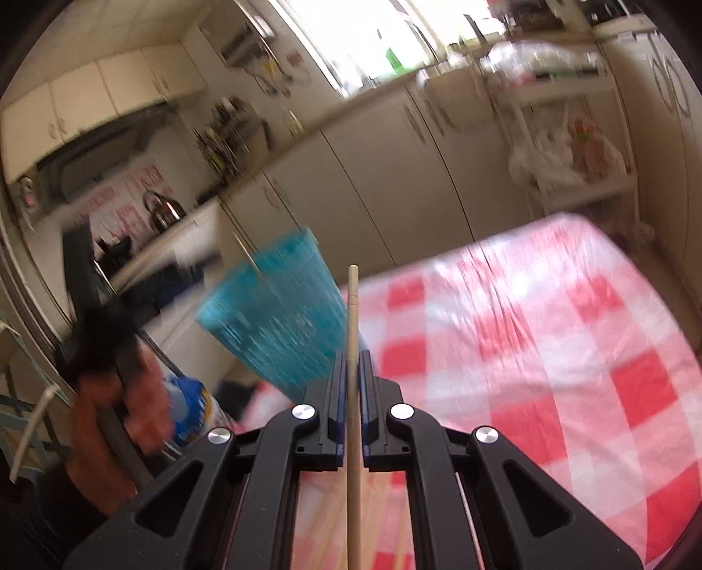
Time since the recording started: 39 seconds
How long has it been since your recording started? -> 39 seconds
Compute the depth of pixel (x=497, y=133) in camera coordinates. (in mm) Number only. -> 693
Compute the depth of pixel (x=319, y=476) in camera coordinates. (in mm) Number only. -> 209
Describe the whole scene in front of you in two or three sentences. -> I am in a kitchen, looking over a table with a checked cloth, where a thin wooden stick stands between my gripper's dark jaws. A blue container with a stick in it is on the table, and a person's hand holds another dark gripper on the left. Pale cabinets, a counter under a bright window and a white shelf cart with plastic bags are in the background.
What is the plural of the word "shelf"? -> The plural of "shelf" is "shelves".
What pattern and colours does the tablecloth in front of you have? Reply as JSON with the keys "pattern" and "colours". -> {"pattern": "checked", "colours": ["red", "pink", "white"]}
Is pixel (x=228, y=80) more remote from the camera than pixel (x=488, y=344)? Write 1 for yes and 0 for no. -> 1
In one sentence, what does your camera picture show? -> It shows a gripper with a thin wooden stick between its jaws above a kitchen table, with a blue container and a second hand-held gripper nearby.
Please compare the wooden chopstick near (x=352, y=350) and the holder near (x=281, y=316) and say which is nearer to the camera. -> wooden chopstick
